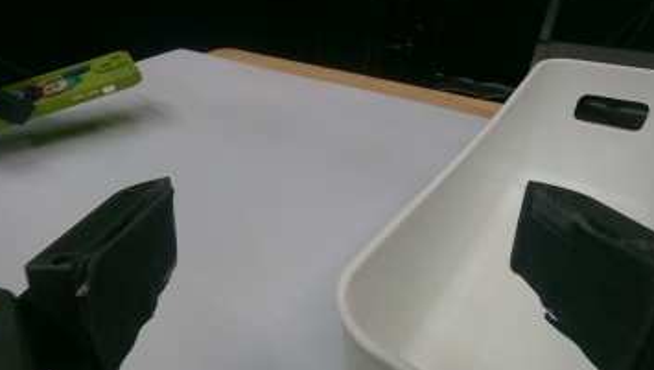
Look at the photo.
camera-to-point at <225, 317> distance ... 22 cm
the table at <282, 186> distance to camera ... 32 cm
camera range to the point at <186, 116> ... 44 cm
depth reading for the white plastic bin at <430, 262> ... 18 cm
